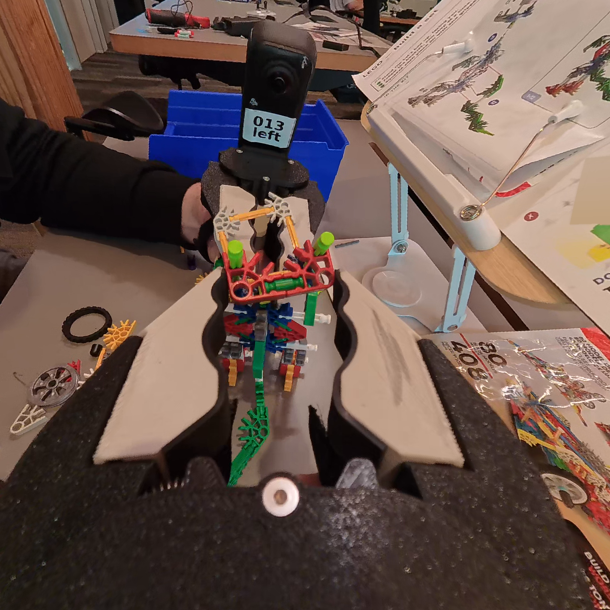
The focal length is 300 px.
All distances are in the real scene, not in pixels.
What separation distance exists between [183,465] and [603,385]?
0.431 m

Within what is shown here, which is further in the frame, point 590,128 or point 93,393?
point 590,128

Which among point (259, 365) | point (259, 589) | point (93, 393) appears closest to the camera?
point (259, 589)

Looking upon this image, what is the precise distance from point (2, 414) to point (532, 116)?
45.9 centimetres

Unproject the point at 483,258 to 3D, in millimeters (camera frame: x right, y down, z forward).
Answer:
(111, -29, 199)

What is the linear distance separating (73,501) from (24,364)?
0.308 m

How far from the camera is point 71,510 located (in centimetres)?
5.0

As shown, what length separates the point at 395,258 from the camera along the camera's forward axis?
0.435 metres

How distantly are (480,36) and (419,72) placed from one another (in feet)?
0.168

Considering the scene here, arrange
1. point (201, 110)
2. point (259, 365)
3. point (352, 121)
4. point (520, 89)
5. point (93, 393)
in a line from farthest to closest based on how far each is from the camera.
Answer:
point (352, 121) > point (201, 110) > point (520, 89) > point (259, 365) > point (93, 393)

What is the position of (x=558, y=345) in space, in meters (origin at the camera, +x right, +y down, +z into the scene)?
(0.289, 0.046, 0.370)

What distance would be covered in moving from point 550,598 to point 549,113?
0.264m

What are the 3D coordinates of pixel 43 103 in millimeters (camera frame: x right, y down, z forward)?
(-556, -429, 601)

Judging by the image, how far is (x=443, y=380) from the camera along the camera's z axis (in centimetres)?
8.2

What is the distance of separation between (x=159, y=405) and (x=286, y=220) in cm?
12.7

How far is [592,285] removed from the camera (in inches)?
6.15

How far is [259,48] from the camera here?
185mm

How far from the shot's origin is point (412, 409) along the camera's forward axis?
73mm

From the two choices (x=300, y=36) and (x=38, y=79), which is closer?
(x=300, y=36)

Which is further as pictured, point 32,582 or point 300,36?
point 300,36

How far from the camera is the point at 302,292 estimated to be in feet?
0.422

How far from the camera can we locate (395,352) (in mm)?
90

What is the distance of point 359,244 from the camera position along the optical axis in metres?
0.453
